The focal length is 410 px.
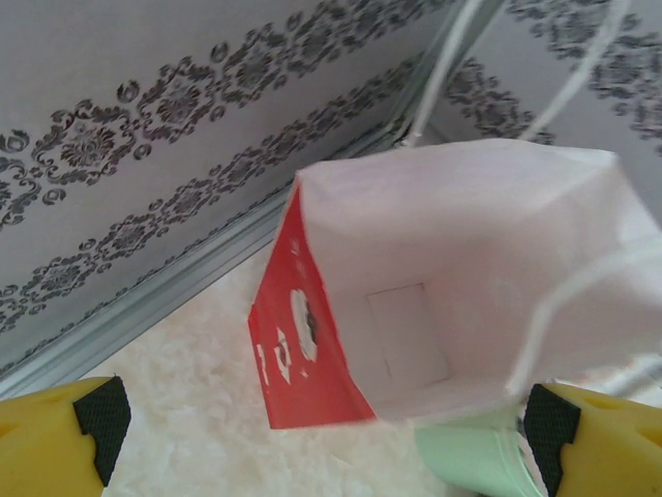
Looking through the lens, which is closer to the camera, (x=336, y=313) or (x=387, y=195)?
(x=387, y=195)

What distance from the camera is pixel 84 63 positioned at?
0.184 meters

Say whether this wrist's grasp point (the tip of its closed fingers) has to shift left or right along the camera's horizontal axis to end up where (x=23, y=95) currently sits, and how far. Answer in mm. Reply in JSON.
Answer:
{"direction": "left", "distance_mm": 132}

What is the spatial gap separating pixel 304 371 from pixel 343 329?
0.209 m

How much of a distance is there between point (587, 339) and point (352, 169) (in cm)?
20.3

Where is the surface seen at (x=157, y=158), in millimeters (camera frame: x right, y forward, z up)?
(-117, 285, 65)

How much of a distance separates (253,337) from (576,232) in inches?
11.02

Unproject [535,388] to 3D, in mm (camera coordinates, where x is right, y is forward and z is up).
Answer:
(48, 92, -31)

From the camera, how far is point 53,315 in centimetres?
36.2

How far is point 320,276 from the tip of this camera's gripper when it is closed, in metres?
0.085

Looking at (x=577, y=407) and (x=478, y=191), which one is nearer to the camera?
(x=577, y=407)

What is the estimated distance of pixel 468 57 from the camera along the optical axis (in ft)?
1.648

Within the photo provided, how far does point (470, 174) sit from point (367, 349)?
9.76 inches

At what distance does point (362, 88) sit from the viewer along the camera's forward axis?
1.465 feet

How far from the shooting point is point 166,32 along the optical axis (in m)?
0.202

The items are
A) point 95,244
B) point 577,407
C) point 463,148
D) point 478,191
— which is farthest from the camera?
point 95,244

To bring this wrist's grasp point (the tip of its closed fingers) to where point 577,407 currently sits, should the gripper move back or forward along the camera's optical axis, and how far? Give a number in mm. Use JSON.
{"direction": "back", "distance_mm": 17}

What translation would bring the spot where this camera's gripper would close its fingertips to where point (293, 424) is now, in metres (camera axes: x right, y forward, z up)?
(-0.023, 0.191, -0.086)

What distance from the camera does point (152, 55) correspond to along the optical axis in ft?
0.682

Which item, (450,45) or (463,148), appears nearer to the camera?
(463,148)

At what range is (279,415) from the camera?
0.328 metres

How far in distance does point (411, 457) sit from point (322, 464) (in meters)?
0.093

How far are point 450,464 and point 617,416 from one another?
340 millimetres

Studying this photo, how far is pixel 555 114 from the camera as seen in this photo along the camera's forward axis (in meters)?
0.466

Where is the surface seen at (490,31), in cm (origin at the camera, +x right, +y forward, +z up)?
(19.2, 46.5, 25.4)

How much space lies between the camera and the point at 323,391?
20.3 cm

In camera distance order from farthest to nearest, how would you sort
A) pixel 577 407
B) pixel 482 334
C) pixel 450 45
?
pixel 450 45 > pixel 482 334 > pixel 577 407
